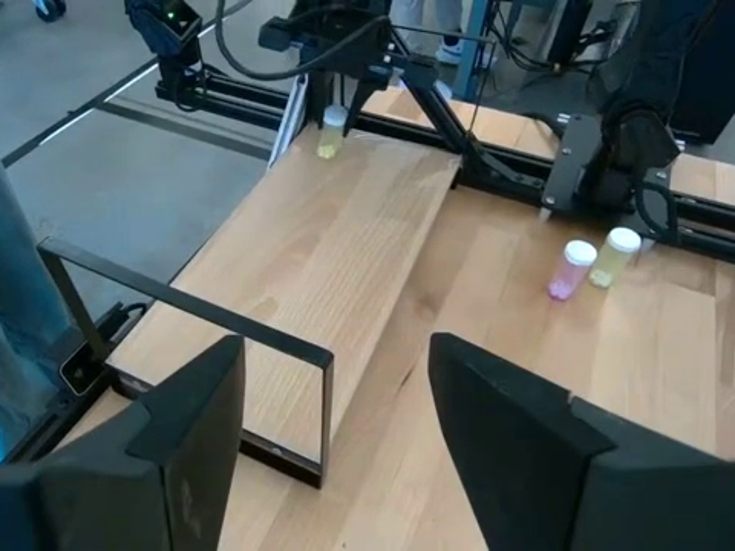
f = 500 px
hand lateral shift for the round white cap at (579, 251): Right by 249 millimeters.
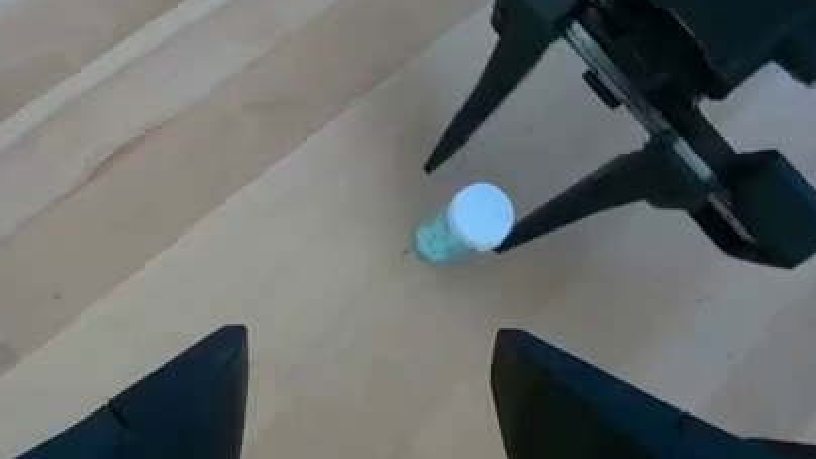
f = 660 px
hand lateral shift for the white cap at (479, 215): Right by 58 millimeters.
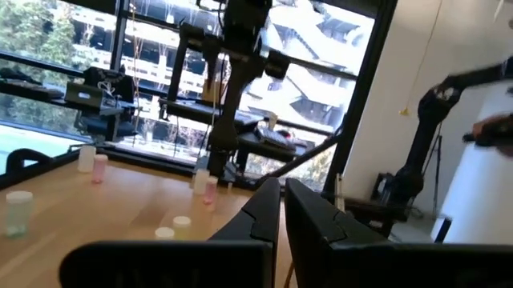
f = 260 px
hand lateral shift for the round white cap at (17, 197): Left by 351 millimeters.
